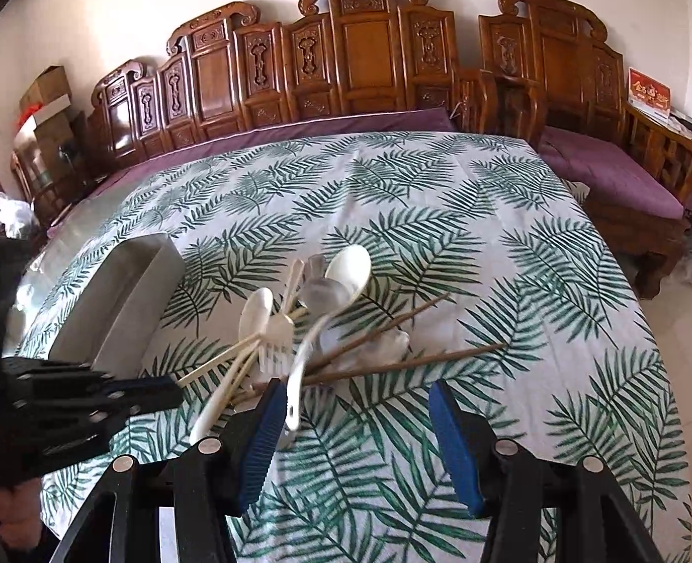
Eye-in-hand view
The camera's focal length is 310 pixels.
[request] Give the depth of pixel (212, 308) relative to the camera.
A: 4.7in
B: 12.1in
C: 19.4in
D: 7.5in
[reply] B
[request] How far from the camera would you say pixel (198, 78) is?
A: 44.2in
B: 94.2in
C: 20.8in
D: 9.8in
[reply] A
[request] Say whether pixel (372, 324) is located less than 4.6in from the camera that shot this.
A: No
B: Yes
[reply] A
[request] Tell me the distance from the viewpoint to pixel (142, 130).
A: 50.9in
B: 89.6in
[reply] A
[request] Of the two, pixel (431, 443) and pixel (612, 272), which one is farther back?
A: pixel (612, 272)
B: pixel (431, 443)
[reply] A
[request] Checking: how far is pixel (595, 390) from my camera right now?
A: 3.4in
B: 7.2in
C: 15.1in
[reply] B
